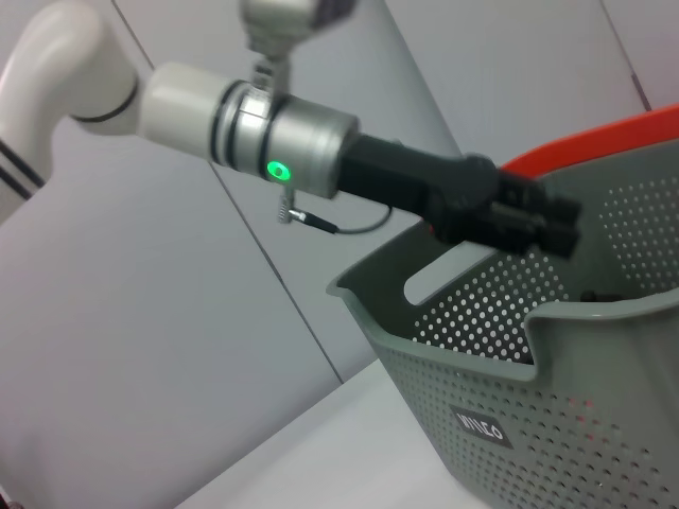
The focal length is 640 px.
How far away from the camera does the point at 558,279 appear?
0.623 m

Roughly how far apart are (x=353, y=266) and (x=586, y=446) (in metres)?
0.291

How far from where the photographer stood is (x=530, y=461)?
366 mm

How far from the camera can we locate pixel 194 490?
0.843m

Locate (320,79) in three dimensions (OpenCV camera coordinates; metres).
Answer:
(-0.035, -0.247, 0.893)

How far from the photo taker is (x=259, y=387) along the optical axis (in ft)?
2.854

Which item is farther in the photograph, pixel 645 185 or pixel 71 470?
pixel 71 470

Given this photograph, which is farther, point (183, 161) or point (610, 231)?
point (183, 161)

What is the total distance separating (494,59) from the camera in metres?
0.724

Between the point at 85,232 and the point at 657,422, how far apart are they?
704mm

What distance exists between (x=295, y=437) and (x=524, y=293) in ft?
1.162

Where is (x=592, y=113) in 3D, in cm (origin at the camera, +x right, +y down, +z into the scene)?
(23.7, -13.8, 62.4)

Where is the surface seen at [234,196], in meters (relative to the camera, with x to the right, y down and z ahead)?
(-0.148, -0.080, 0.856)

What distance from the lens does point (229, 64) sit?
852 mm

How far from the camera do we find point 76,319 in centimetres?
79.5

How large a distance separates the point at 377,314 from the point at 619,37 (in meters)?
0.311

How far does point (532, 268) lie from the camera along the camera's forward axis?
2.034 ft

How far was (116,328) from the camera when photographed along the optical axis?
0.810 m

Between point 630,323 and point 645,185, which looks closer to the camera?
point 630,323

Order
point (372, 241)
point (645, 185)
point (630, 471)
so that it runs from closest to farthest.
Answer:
point (630, 471)
point (645, 185)
point (372, 241)

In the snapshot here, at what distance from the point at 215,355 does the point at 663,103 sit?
594 mm

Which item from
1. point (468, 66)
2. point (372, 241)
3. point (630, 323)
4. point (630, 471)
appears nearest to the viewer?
point (630, 323)

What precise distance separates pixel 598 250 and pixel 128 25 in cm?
61.8
